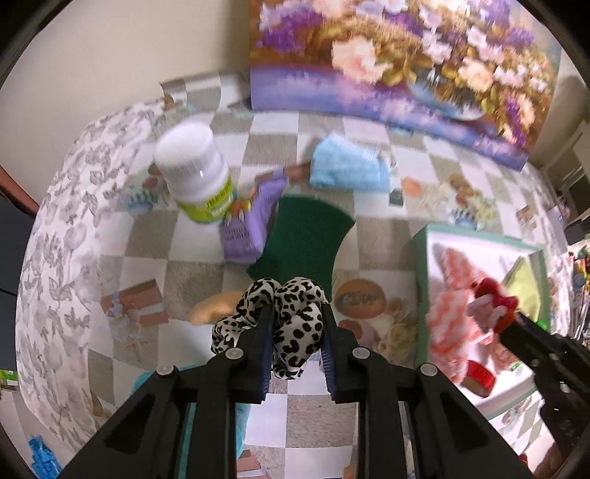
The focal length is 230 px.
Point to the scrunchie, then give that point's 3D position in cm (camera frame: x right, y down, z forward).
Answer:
[291, 324], at (-0.1, 3.3, 10.2)

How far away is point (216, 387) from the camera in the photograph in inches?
2.42

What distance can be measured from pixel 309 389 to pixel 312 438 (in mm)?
55

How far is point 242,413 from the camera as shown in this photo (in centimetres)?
13.2

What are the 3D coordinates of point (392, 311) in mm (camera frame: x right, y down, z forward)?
(98, 59, 205)

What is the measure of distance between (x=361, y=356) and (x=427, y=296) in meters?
0.143

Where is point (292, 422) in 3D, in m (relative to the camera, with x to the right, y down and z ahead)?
(-0.001, 0.158, 0.168)

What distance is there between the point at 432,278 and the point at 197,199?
246mm

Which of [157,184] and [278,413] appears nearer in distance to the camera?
[278,413]

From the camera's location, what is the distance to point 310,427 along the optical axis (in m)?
0.166

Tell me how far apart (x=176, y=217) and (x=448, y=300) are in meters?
0.290

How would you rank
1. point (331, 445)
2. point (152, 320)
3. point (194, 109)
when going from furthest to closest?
point (194, 109) → point (152, 320) → point (331, 445)

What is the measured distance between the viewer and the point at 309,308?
11.1cm

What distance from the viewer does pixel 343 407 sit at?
0.173m

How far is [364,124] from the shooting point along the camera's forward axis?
28.9 centimetres

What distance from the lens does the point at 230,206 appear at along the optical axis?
8.16 inches

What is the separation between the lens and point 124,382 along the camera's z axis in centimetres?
16.7

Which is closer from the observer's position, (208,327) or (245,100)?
(208,327)
